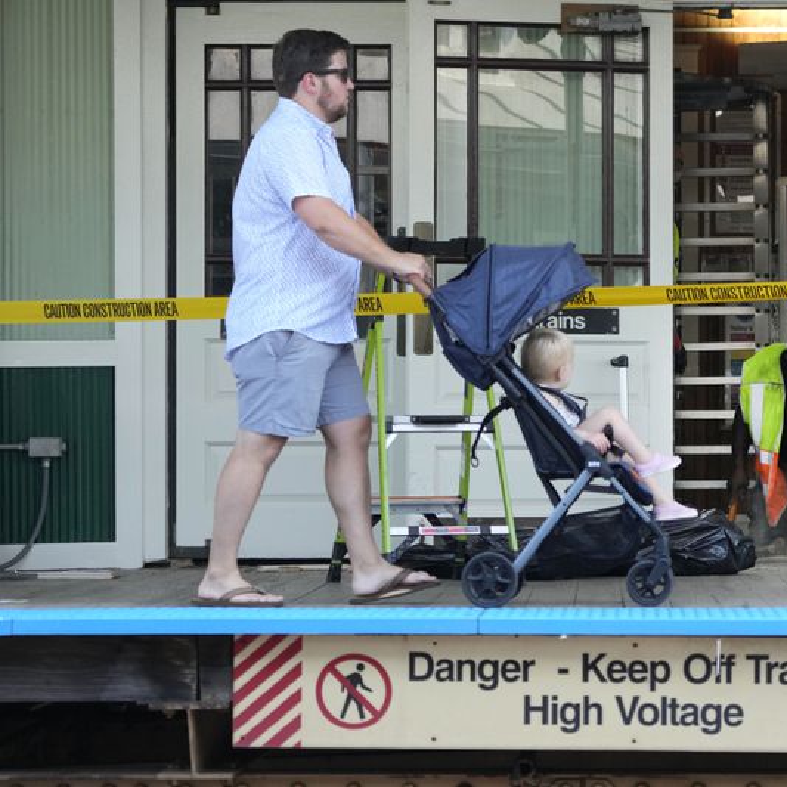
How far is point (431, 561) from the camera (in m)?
10.953
